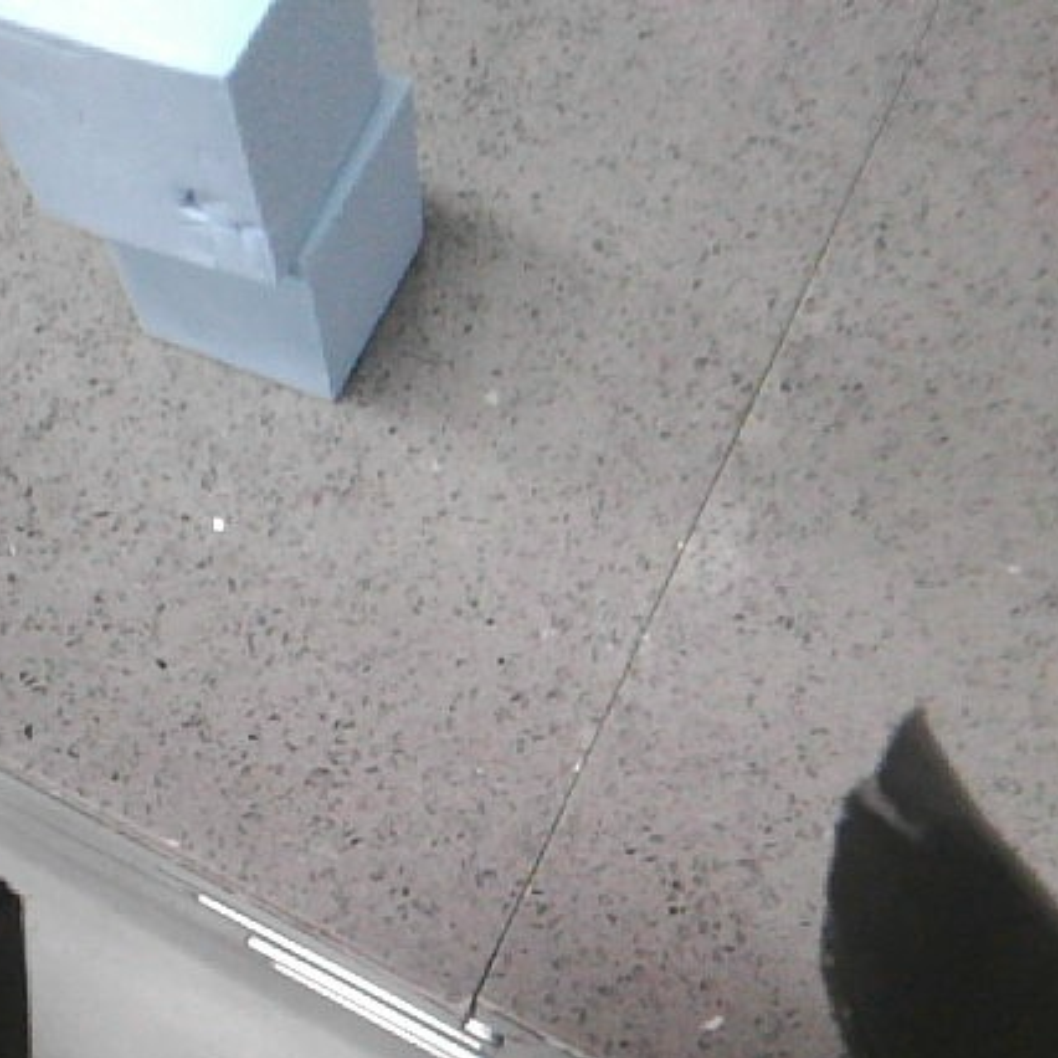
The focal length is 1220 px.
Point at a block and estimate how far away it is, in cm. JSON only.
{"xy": [185, 130], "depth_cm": 23.3}
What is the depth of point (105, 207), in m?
0.27
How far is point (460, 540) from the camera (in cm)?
30.8
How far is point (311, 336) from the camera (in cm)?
30.0
